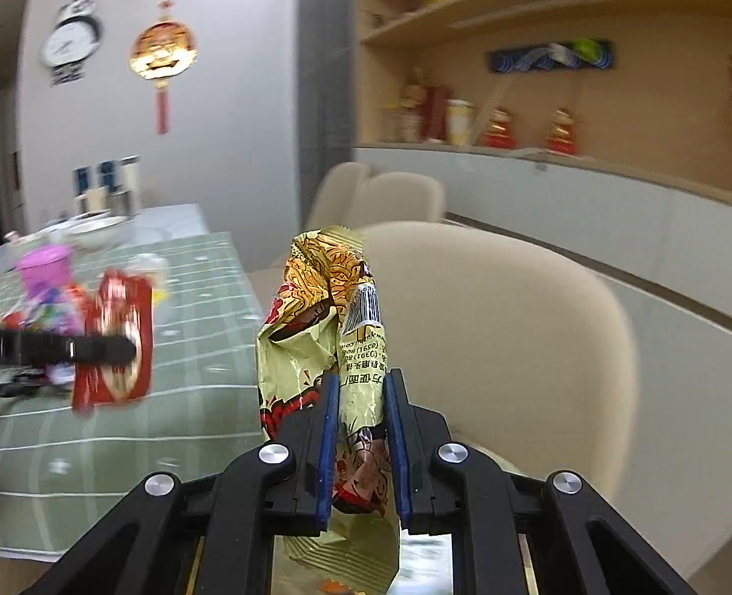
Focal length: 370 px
How far off is the white sideboard at (x=631, y=221) from whoever took this picture? Give it in cm. Round it. Format: JSON
Answer: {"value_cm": 55}
From this vantage point, how far off is the pink box at (x=45, y=270)? Give it in cm. Round it. Format: JSON
Answer: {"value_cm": 37}
What is the distance between the camera and the spot at (x=101, y=260)? Give it in cm. Round it. Format: JSON
Answer: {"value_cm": 64}
Estimate the distance between the camera and the red wrapper at (x=139, y=311). Give it in cm. Round it. Format: JSON
Answer: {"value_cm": 18}
From the camera, how far is the spot at (x=267, y=135)? Give it in cm. Round it. Format: JSON
Answer: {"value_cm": 208}
Please tell me the depth of the crumpled yellow-green noodle wrapper at (x=326, y=318) as seen from the camera. Give it in cm. Round it. Format: JSON
Answer: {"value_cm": 14}
